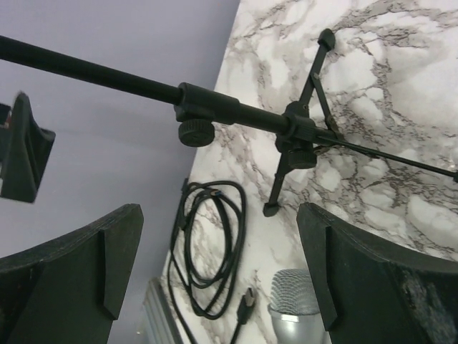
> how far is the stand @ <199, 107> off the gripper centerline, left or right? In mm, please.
Left 12 millimetres.
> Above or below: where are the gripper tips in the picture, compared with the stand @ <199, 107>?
Below.
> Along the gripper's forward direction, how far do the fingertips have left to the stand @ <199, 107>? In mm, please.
Approx. 58 millimetres.
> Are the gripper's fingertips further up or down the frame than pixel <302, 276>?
Up.
